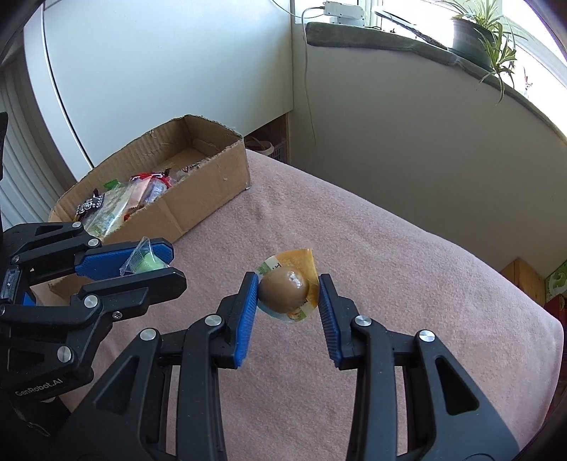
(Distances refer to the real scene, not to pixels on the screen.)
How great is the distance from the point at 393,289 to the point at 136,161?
1.188 ft

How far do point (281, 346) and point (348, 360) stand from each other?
0.10 metres

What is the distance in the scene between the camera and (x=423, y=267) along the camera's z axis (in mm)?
177

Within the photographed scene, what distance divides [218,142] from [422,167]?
1.776 ft

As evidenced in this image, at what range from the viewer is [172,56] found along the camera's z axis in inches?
11.32

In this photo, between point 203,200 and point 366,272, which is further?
point 203,200

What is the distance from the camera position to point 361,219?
0.713ft

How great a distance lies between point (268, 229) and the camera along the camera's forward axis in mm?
213

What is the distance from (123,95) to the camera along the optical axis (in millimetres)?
259

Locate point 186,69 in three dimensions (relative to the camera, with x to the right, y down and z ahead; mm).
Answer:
(-202, -318, 333)

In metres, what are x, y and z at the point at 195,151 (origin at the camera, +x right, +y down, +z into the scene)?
(-0.139, -0.113, 0.309)

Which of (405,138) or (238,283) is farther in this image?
(405,138)

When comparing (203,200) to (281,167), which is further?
(281,167)

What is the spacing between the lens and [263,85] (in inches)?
20.77

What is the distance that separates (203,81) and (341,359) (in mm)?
522

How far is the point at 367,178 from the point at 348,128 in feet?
0.57

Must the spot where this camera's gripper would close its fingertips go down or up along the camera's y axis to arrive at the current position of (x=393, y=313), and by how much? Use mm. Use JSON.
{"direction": "down", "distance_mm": 38}

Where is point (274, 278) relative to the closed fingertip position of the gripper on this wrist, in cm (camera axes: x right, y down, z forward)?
(-0.7, -0.8, -1.7)

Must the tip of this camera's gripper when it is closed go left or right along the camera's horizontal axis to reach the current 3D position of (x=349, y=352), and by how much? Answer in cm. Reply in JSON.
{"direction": "right", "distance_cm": 2.2}

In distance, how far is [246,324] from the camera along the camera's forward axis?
0.08 meters

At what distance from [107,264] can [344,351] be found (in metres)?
0.12

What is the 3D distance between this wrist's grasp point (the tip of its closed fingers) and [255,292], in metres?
0.03

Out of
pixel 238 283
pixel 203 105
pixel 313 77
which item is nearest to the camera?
pixel 238 283

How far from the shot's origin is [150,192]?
19.5cm

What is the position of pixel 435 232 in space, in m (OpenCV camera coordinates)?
(0.503, 0.028, 0.603)

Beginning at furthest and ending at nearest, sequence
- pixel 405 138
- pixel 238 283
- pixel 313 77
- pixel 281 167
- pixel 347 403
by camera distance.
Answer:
pixel 313 77 > pixel 405 138 > pixel 281 167 > pixel 238 283 > pixel 347 403

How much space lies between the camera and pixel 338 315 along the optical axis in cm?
8.2
